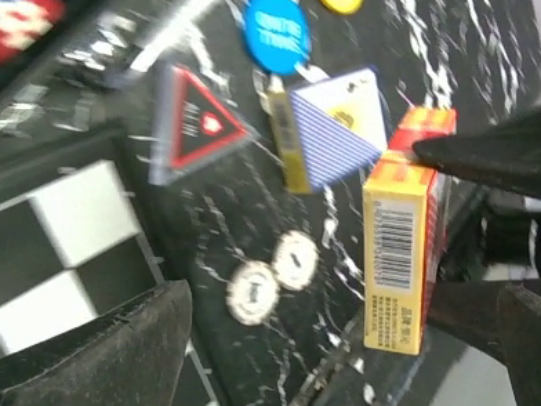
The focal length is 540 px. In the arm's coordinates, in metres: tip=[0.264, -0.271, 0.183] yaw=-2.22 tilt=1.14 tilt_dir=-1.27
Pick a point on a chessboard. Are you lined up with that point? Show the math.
Chessboard: at (36, 242)
Spot straight below the gripper: (91, 259)
Offset right in the image ≈ -0.023 m
Offset up in the image ≈ 0.009 m
Image right, in the arm's axes = (cos(yaw), sin(yaw)) = (cos(-2.22), sin(-2.22)) = (-0.605, -0.797)
Image up, in the arm's axes = (-sin(yaw), cos(yaw)) = (0.797, -0.605)
Move = offset right * image right + offset up * image up = -0.023 * (-0.605, -0.797) + 0.009 * (0.797, -0.605) = (0.021, 0.013) m
Goal = tip + move = (0.264, -0.271) + (0.021, 0.013) = (0.285, -0.258) m
Distance to move = sqrt(0.021^2 + 0.013^2) = 0.025 m
Lined up (within 0.02 m)? 0.025 >= 0.02, so no
